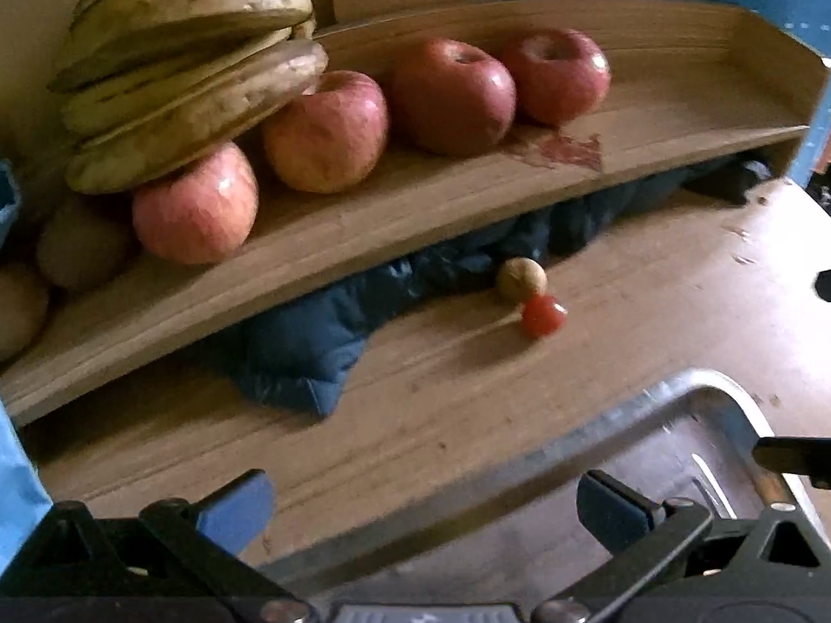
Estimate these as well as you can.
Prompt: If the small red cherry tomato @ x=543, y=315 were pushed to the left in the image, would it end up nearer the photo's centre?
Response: Yes

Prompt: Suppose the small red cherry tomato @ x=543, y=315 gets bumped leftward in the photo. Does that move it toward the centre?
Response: Yes

